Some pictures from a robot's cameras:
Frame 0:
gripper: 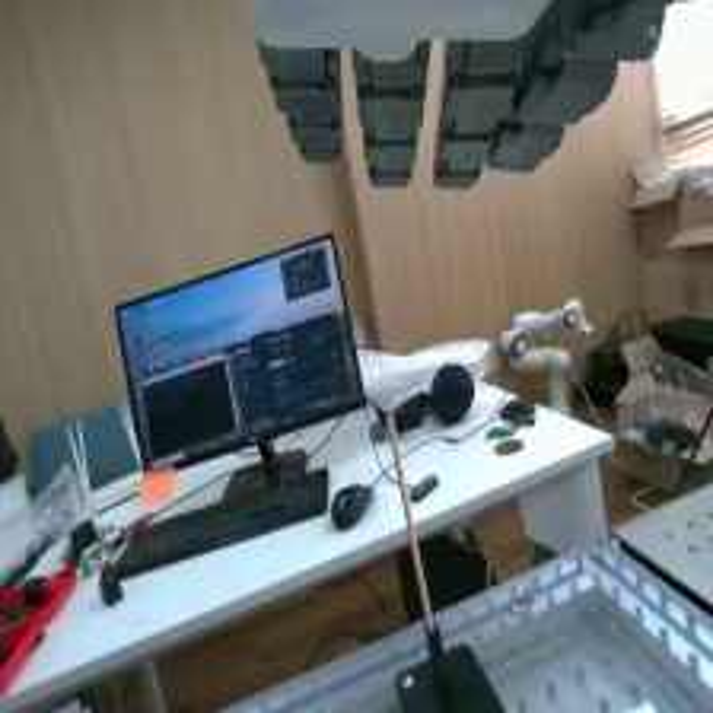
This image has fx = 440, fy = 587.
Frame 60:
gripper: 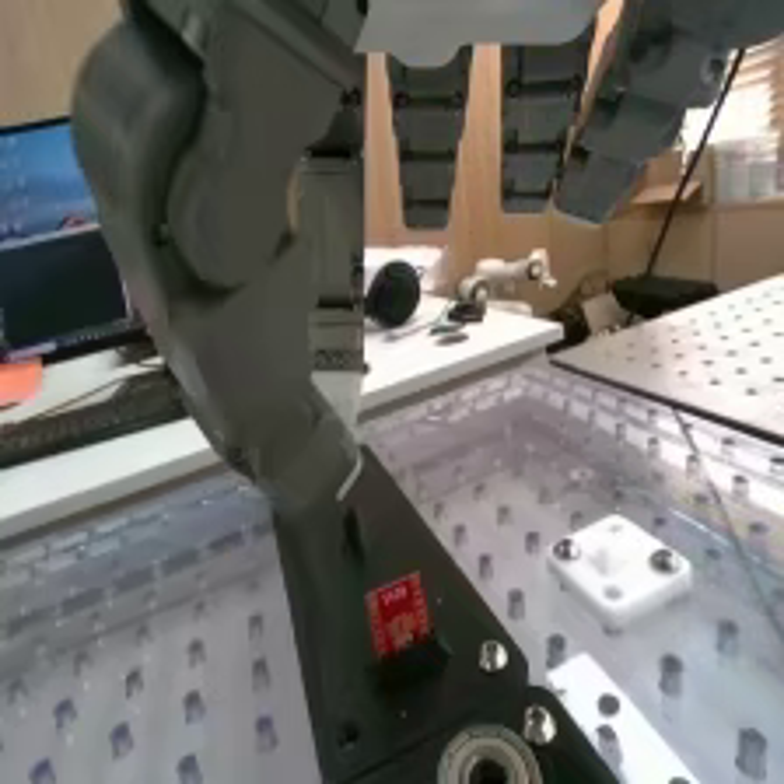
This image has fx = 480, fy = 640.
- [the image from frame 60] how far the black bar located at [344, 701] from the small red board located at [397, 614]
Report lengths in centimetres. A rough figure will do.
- 3 cm
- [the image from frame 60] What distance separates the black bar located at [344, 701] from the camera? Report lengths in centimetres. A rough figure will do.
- 16 cm
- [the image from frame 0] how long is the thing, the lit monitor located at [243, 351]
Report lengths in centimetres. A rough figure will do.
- 54 cm
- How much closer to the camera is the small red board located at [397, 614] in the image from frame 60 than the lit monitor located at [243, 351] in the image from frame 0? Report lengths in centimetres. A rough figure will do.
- 89 cm
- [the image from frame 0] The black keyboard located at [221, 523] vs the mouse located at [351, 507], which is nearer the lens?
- The mouse
